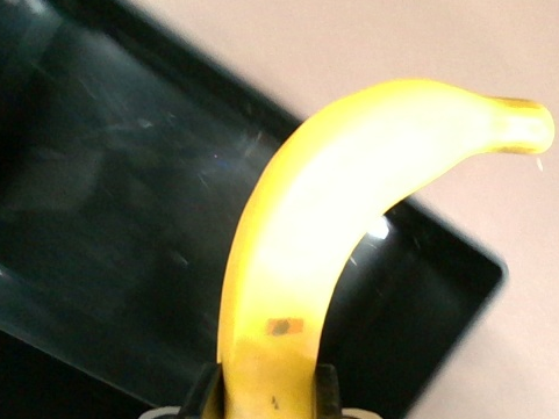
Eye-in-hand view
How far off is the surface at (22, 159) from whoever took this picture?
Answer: 31.3 centimeters
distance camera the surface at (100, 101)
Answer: 31.2 centimeters
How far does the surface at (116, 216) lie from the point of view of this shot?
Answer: 32.3 centimeters
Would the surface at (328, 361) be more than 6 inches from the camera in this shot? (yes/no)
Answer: yes
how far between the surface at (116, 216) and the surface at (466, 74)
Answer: 27.3 centimeters
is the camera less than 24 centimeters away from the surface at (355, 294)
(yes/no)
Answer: no
